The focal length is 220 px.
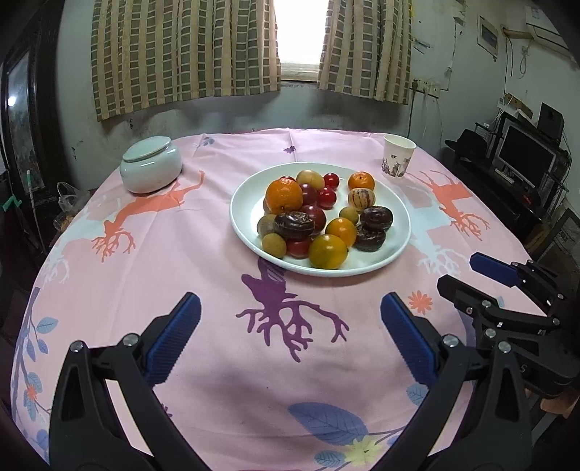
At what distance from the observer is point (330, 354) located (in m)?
0.18

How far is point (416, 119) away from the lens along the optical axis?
1001mm

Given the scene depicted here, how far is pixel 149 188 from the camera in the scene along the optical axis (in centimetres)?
36.2

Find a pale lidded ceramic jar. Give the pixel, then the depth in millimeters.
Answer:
(150, 168), 344 millimeters

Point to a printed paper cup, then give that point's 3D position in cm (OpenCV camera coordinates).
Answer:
[397,155], at (21.5, -14.7, 38.8)

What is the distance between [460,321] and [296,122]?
1042mm

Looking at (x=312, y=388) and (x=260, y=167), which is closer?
(x=312, y=388)

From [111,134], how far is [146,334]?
128.1cm

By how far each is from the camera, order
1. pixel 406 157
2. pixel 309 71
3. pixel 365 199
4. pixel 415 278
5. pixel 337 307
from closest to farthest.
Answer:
pixel 337 307
pixel 415 278
pixel 365 199
pixel 406 157
pixel 309 71

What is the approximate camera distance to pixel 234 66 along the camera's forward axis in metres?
0.71

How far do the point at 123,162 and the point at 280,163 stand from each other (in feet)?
1.07

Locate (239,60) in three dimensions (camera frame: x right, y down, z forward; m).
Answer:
(-0.206, -0.692, 0.699)

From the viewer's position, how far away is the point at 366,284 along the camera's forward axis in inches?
9.55

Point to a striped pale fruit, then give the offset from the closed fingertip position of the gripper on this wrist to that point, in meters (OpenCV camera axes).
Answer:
(361,198), offset (0.105, -0.080, 0.180)

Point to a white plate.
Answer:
[397,221]

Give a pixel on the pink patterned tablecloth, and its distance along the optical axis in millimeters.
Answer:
[203, 253], 268 millimeters

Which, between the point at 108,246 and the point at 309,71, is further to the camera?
the point at 309,71

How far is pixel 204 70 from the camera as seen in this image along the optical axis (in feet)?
2.31

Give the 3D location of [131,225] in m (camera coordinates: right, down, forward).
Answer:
(-0.260, -0.007, 0.298)

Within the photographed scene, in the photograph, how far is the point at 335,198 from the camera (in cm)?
33.0

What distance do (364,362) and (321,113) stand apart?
3.507 feet

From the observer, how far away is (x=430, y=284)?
238mm
